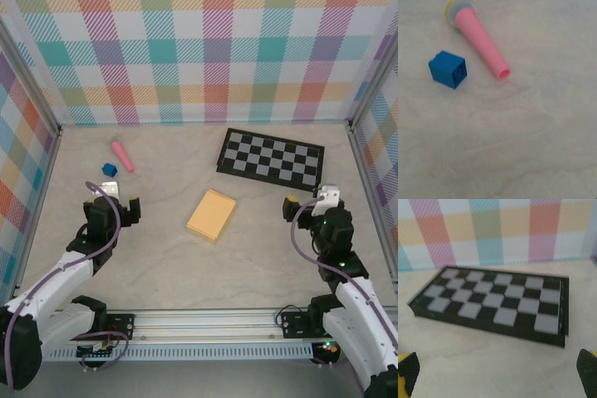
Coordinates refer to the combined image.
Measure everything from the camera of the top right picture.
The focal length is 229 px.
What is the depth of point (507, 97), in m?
0.30
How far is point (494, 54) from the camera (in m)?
0.32
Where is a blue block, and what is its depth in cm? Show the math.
Location: (447, 69)
Edges: (430, 60), (465, 76)
Span in pixels = sqrt((465 - 430)**2 + (76 - 60)**2) = 38 px
Physical span ~ 5.2 cm
Depth = focal length * physical span / span in pixels = 229 * 5.2 / 38 = 31.3 cm
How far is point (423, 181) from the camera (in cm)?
24.1
